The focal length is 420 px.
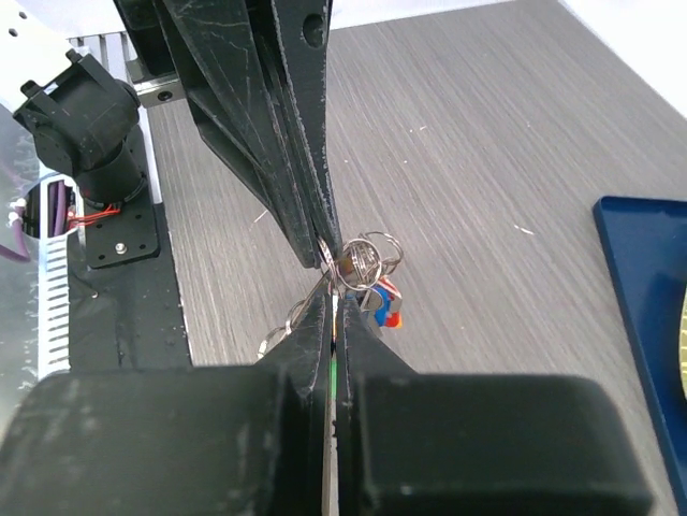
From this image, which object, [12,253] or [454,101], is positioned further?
[454,101]

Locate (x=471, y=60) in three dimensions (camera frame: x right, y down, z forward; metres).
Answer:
(0.190, -0.296, 0.627)

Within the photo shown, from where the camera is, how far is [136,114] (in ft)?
1.290

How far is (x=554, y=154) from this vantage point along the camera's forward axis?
21.04 inches

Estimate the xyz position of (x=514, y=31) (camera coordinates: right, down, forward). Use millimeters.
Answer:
(274, -365, 673)

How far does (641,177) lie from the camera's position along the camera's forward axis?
0.521 m

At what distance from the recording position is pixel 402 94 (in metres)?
0.580

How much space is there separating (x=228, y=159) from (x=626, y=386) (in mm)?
407

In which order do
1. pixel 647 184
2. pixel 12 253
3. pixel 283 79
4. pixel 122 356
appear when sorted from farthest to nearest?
pixel 647 184 > pixel 122 356 > pixel 12 253 > pixel 283 79

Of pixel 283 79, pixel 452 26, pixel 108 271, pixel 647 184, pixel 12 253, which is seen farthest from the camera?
pixel 452 26

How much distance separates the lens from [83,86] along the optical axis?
350 mm

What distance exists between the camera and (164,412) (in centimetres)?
3.2

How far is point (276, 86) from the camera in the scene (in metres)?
0.131

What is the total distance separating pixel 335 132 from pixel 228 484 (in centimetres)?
53.6

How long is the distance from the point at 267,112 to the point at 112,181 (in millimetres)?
361

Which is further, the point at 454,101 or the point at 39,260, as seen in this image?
the point at 454,101

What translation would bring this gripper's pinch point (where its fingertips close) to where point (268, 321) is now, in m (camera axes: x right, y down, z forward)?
(-0.070, 0.043, 0.253)

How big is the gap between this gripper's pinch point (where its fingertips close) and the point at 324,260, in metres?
0.024

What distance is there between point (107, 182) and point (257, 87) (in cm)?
36.1

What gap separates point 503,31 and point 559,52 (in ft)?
0.304

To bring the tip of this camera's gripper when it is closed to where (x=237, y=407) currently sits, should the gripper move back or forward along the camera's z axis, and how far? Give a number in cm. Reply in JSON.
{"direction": "back", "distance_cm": 11.7}

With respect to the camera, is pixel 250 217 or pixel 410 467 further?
pixel 250 217

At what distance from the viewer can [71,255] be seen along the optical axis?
42.6 cm

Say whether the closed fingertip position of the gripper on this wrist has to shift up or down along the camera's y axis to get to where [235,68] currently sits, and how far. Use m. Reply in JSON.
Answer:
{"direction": "up", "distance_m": 0.073}

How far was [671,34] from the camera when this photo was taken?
60.3 centimetres

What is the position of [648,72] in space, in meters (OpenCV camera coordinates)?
(0.462, -0.281, 0.633)

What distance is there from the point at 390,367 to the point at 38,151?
1.379 feet
